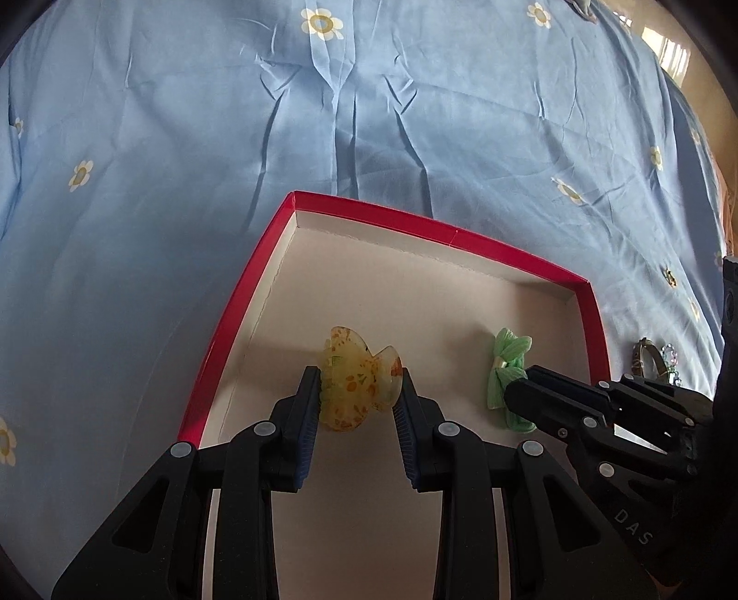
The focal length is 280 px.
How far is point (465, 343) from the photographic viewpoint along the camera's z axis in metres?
0.15

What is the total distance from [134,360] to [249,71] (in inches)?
10.94

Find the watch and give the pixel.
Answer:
[646,358]

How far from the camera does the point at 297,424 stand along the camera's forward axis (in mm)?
81

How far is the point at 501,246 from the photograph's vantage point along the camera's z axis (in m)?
0.15

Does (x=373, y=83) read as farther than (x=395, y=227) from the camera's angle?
Yes

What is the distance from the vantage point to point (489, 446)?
0.07 meters

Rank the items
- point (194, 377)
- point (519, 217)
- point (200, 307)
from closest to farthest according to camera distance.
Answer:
1. point (194, 377)
2. point (200, 307)
3. point (519, 217)

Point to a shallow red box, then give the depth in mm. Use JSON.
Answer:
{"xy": [383, 215], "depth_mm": 154}

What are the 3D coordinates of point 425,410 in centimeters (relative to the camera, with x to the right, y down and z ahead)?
(2.4, 3.6, 9.0)

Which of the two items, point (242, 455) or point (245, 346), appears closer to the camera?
point (242, 455)

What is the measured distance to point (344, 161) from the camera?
22.6 centimetres

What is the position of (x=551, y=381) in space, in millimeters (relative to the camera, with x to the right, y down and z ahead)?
(96, 38, 112)

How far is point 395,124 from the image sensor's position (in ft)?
0.80

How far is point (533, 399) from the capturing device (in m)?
0.11

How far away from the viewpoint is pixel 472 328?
153mm

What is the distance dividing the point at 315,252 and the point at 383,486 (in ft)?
0.42

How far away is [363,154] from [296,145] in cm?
6.3

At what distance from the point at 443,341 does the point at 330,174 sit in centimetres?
16.5
